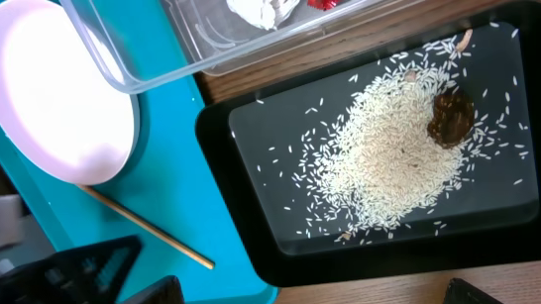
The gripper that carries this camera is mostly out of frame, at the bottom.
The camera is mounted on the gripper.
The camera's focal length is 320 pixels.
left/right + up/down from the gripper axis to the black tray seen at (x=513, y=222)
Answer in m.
0.175 m right, then 0.080 m down
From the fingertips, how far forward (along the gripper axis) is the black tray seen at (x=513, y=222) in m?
0.166 m
